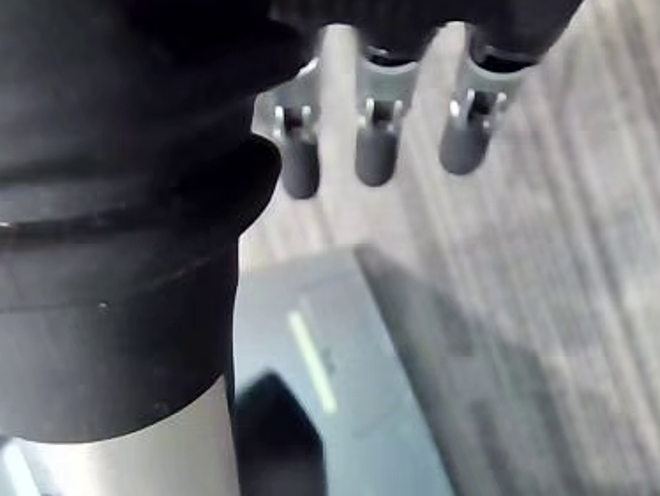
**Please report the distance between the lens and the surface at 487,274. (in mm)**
614 millimeters

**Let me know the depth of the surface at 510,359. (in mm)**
619 millimeters

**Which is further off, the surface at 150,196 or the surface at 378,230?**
the surface at 378,230

